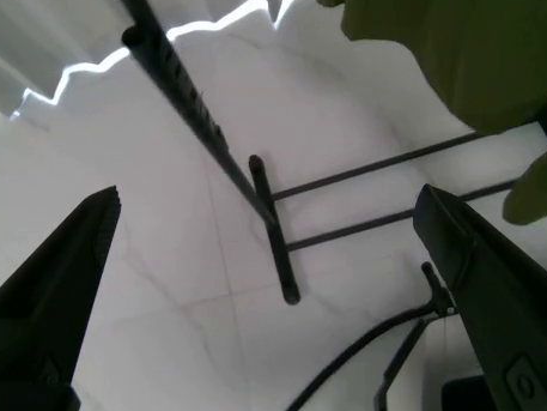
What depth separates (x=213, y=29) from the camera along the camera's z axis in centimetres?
125.2

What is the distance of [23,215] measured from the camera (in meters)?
1.181

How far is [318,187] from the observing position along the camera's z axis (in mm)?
1053

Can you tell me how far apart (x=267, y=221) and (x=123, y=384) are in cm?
57.3

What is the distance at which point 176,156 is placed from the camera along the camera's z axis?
3.787 ft

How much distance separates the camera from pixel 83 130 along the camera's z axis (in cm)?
123.2

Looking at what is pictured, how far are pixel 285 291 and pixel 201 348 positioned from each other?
262 millimetres

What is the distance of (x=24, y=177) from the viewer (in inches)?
47.97

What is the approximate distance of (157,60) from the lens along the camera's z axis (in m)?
0.368

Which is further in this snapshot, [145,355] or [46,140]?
[46,140]

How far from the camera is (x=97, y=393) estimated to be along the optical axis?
984 mm

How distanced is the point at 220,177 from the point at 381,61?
0.563 meters

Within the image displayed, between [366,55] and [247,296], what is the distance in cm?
76.2

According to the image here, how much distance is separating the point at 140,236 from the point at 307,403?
2.041ft

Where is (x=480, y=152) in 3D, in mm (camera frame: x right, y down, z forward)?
(517, -132, 1024)

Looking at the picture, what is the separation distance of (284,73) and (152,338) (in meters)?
0.846

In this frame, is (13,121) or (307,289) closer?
(307,289)

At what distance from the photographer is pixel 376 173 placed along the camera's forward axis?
3.426ft

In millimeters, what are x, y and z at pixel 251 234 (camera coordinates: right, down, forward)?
(-59, 78, 1049)

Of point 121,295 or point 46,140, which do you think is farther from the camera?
point 46,140

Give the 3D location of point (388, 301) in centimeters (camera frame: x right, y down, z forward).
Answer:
(27.1, 22.8, 95.0)
